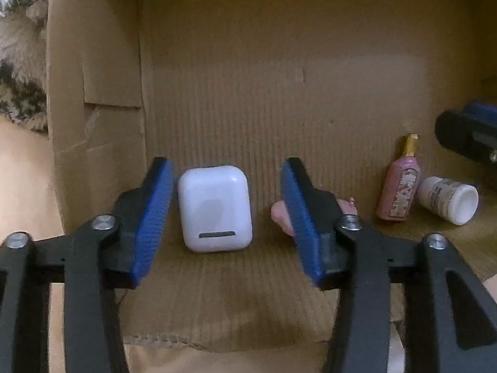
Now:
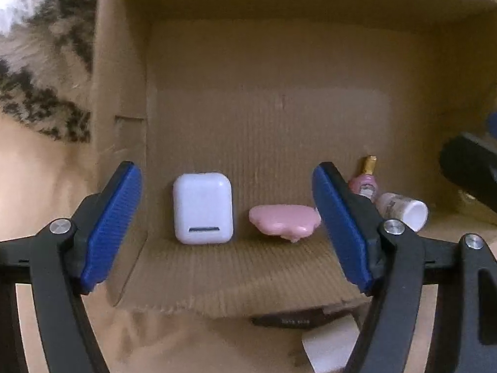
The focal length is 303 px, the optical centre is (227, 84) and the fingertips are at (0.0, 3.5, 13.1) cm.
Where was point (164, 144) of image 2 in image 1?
[166, 135]
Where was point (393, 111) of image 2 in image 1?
[432, 81]
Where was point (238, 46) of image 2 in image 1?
[245, 14]
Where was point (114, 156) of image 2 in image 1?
[88, 155]
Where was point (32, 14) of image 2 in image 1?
[8, 0]
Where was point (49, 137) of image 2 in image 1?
[42, 135]
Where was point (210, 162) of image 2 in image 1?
[221, 152]
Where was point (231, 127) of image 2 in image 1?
[243, 109]
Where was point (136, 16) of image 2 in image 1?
out of view
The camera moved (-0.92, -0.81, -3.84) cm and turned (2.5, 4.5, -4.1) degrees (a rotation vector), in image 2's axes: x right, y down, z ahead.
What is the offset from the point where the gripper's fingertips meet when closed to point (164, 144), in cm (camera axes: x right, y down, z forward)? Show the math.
Same point in image 1: (166, 135)
Lens distortion: small
Without the rotation = (166, 135) rotated by (-2.5, -4.5, 4.1) degrees = (136, 144)
Parallax in x = 136 - 164 = -28 px
Pixels from centre = 136 - 227 = -91 px
Depth = (focal length · move right - pixels from centre · move ahead) / parallax = (303 · (-0.92) - (-91) · (-3.84)) / (-28) = (-278.76 - 349.44) / (-28) = -628.2 / (-28) = 22.4 cm
Right of the camera = (x - centre x) · depth / focal length = (164 - 227) · 22.4 / 303 = -4.7 cm
Down from the camera = (y - centre y) · depth / focal length = (144 - 84) · 22.4 / 303 = 4.4 cm
From the fingertips = (right, down, depth) - fingertips = (-4.7, 4.4, 22.4) - (0.0, 3.5, 13.1) = (-4.7, 0.9, 9.3) cm
Between the fingers? no
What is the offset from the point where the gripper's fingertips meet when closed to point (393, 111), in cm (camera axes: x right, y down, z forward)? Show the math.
Same point in image 1: (432, 81)
Lens distortion: too large to triangulate
Depth by eye ≈ 24.0 cm
Right of the camera ≈ 14.7 cm
Down from the camera ≈ 2.4 cm
From the fingertips = (right, down, depth) - fingertips = (14.7, 2.4, 24.0) - (0.0, 3.5, 13.1) = (14.7, -1.1, 10.9) cm
Between the fingers? no
